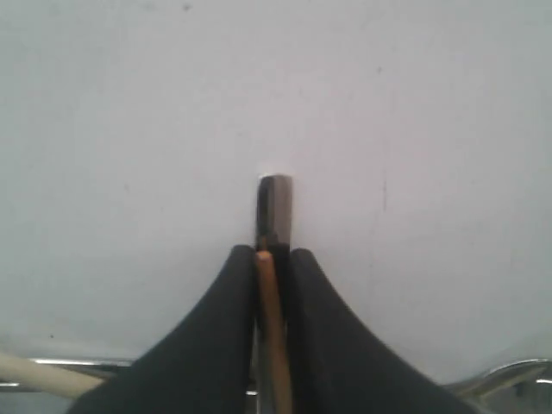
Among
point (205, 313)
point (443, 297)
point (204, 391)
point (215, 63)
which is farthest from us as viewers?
point (443, 297)

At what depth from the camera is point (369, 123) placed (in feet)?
0.432

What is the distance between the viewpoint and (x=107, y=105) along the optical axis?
0.117 meters

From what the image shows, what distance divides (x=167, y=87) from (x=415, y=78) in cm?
7.5

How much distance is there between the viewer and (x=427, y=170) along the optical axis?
5.43 inches

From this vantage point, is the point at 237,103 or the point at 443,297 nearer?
the point at 237,103

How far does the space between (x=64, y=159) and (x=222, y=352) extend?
2.90 inches

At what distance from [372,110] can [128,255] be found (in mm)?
85

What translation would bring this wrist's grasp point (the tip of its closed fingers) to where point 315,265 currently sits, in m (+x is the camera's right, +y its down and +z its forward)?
(0.012, -0.010, 0.001)

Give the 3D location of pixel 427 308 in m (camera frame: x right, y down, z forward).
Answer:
(0.052, 0.041, 0.146)

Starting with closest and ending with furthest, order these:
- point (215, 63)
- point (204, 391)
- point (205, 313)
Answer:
1. point (204, 391)
2. point (205, 313)
3. point (215, 63)

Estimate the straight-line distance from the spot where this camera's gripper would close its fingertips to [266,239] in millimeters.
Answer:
18

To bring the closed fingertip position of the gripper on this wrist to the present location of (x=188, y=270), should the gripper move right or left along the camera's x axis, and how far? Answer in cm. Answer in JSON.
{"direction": "left", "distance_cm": 2.6}

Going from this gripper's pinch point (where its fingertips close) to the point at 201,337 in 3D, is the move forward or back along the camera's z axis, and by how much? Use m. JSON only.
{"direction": "back", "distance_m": 0.039}

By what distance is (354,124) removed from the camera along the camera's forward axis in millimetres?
131

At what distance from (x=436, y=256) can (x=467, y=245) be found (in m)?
0.012

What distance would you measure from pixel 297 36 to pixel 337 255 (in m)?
0.068

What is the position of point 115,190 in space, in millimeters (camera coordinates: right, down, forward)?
(-45, 0, 121)

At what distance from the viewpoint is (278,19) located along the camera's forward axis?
0.398 ft

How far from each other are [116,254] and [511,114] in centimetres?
13.1

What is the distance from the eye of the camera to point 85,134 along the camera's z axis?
0.385 feet

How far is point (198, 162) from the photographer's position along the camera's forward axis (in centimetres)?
12.4

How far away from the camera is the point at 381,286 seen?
0.465 feet

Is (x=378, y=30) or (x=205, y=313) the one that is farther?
(x=378, y=30)

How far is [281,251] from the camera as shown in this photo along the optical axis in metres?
0.125

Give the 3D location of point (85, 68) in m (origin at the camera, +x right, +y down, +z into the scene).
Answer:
(-0.051, -0.032, 0.115)
